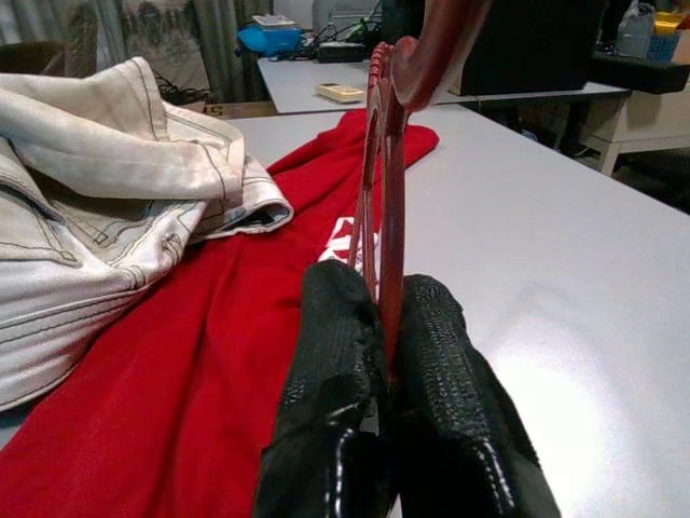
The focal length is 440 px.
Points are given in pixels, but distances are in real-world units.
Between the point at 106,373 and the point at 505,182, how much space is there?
1.303 ft

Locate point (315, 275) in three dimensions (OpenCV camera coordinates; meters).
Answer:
(-0.006, 0.004, 0.085)

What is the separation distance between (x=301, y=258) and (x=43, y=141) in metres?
0.163

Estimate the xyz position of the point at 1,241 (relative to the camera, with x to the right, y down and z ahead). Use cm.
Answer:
(-15.5, -0.7, 19.6)

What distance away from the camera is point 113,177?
25.4 cm

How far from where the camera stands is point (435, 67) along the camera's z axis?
5.5cm

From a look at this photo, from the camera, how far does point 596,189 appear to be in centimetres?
44.0

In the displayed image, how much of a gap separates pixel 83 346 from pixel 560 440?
0.757ft

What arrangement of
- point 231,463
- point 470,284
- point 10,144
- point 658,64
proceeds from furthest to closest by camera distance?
point 658,64
point 470,284
point 10,144
point 231,463

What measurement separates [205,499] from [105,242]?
146mm

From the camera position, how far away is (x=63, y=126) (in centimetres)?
24.1

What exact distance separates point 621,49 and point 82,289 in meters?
1.062

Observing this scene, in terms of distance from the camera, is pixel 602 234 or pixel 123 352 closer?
pixel 123 352

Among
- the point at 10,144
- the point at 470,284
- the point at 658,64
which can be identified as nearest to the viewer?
the point at 10,144

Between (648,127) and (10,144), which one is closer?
(10,144)

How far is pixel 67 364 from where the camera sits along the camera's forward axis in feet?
0.675

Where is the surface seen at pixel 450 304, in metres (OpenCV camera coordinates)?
(0.018, 0.009, 0.077)

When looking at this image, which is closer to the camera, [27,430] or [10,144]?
[27,430]

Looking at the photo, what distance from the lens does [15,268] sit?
19.2 centimetres

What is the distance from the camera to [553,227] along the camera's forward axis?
0.375m

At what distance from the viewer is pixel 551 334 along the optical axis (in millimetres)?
261

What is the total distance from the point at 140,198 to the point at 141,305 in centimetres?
6.8

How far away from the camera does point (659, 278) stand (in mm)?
308
